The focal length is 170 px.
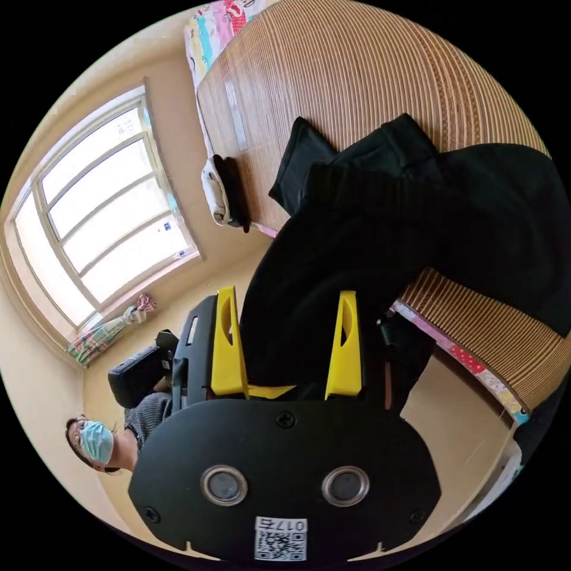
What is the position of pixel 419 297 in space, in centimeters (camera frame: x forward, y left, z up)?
(22.0, -22.2, -0.8)

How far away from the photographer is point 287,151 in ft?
0.93

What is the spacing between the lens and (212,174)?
1.589ft

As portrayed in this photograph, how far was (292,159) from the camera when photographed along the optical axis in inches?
11.33

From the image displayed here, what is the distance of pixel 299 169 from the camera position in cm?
29.3

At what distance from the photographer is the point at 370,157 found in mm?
165

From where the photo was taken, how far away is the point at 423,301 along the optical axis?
0.21 metres

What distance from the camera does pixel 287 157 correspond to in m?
0.30

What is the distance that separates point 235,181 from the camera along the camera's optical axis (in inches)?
22.19

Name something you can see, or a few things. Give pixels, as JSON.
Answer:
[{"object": "bright window", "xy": [100, 207]}]
